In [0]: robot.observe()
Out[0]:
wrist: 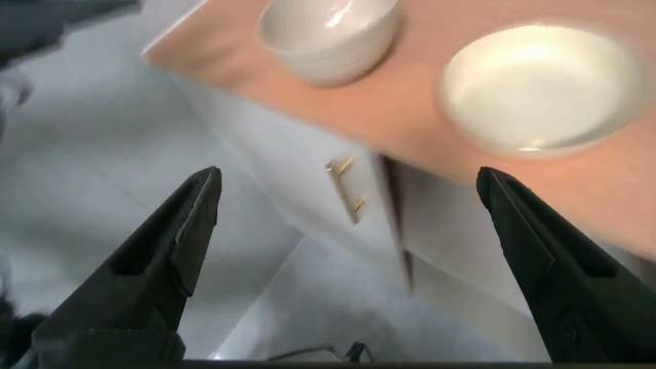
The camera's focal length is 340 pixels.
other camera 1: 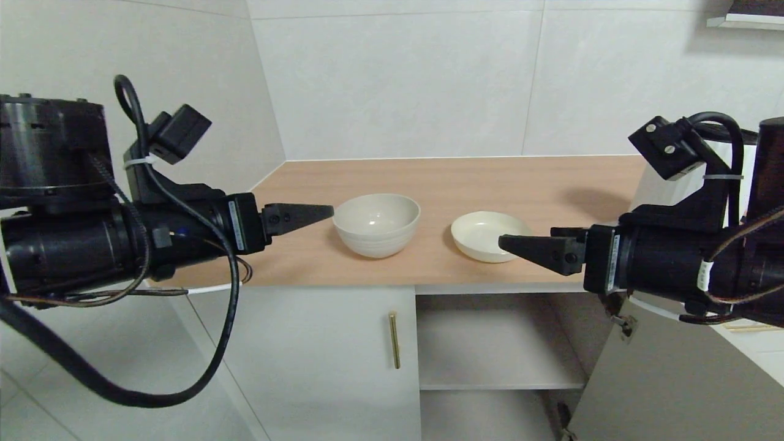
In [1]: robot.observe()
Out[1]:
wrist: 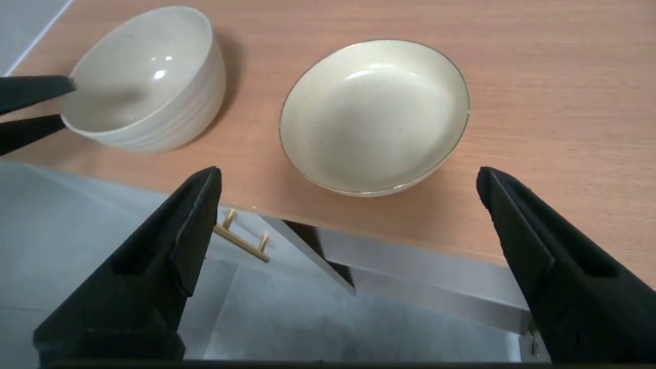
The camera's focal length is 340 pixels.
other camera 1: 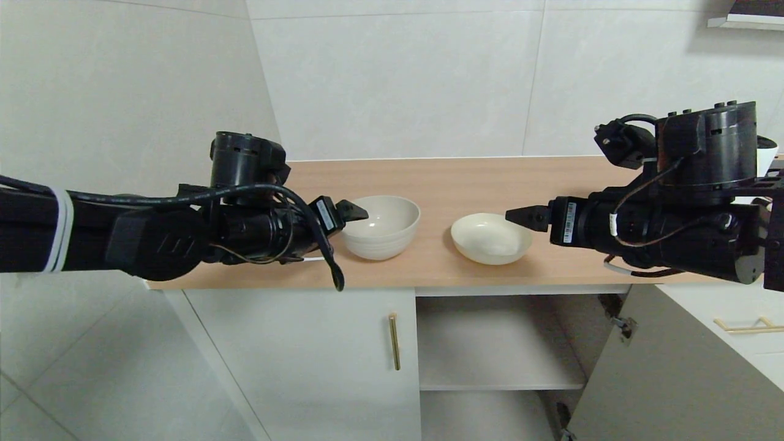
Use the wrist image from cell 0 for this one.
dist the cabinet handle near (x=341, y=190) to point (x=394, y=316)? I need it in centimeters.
64.9

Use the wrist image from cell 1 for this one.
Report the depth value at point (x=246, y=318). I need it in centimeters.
103.7

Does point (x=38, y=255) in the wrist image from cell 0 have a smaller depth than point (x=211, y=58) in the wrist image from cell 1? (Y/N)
N

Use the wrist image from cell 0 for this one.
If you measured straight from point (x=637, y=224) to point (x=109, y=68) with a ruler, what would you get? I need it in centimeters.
66.2

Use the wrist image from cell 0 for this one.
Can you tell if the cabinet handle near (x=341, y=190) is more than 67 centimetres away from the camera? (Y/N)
N

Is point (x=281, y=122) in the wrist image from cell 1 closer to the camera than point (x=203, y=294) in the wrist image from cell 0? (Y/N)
Y

